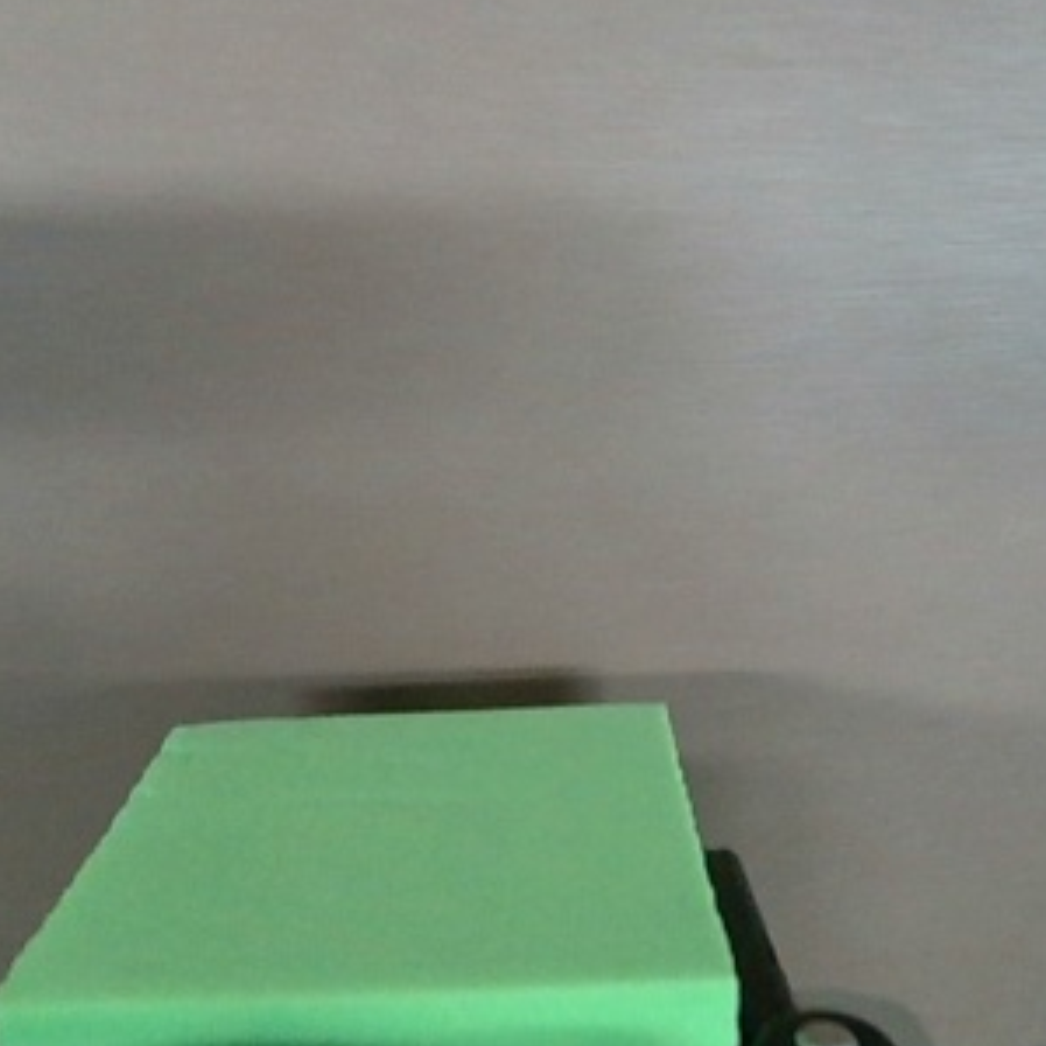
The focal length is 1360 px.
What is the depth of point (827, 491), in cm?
18.1
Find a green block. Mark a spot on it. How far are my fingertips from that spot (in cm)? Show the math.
Where the fingertips would meet: pixel (415, 904), depth ≈ 16.4 cm
Green block: pixel (383, 981), depth ≈ 10.7 cm
Forward = object depth - fingertip depth = 10.7 - 16.4 = -5.7 cm
Right of the fingertips ≈ 0.1 cm
Down from the fingertips ≈ -1.4 cm
Distance = √(forward² + right² + down²) = √((-5.7)² + 0.1² + (-1.4)²) = 5.9 cm
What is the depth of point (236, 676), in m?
0.186
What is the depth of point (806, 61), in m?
0.175
